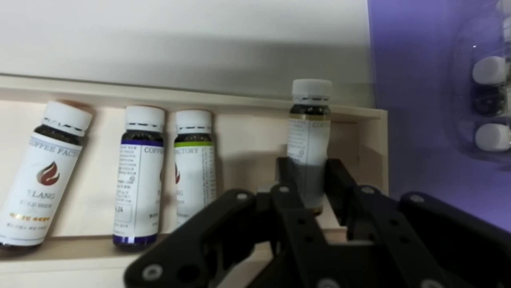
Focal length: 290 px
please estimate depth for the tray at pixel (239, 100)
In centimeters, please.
The tray at pixel (239, 100) lies at roughly 18.0 centimeters from the camera.
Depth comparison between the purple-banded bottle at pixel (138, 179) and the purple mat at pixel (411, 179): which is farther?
Measured from the camera, the farther of the purple-banded bottle at pixel (138, 179) and the purple mat at pixel (411, 179) is the purple mat.
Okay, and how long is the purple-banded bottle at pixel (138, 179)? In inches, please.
Based on the photo, the length of the purple-banded bottle at pixel (138, 179) is estimated at 3.1 inches.
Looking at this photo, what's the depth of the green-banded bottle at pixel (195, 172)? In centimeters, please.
From the viewpoint of this photo, the green-banded bottle at pixel (195, 172) is 17.2 centimeters away.
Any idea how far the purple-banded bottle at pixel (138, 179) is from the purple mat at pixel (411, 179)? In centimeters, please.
The purple mat at pixel (411, 179) lies at a distance from the purple-banded bottle at pixel (138, 179) of about 20.0 centimeters.
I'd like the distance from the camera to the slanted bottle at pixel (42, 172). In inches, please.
The estimated depth of the slanted bottle at pixel (42, 172) from the camera is 6.1 inches.
